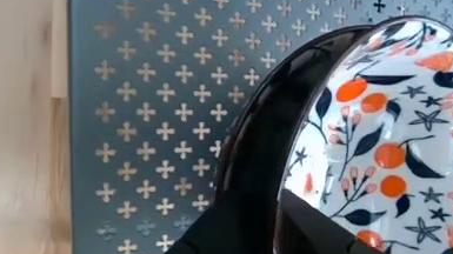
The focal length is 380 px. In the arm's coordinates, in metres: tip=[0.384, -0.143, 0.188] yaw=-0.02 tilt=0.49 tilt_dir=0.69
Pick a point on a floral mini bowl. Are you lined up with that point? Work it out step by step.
Floral mini bowl: at (405, 152)
Where the gripper would land: (141, 153)
Offset right in the picture ≈ 0.085 m
Offset up in the picture ≈ 0.011 m
Picture right, in the arm's axes = (cos(yaw), sin(yaw)) = (cos(-0.02), sin(-0.02)) = (1.000, -0.020)
Picture up, in the arm's axes = (-sin(yaw), cos(yaw)) = (0.020, 1.000)
Move = offset right × picture right + offset up × picture up = 0.085 × (1.000, -0.020) + 0.011 × (0.020, 1.000) = (0.085, 0.009) m
Goal = tip + move = (0.384, -0.143) + (0.085, 0.009) = (0.469, -0.134) m
Length of the move = √(0.085² + 0.009²) = 0.085 m
Lined up (within 0.02 m)? 0.085 ≥ 0.02, so no
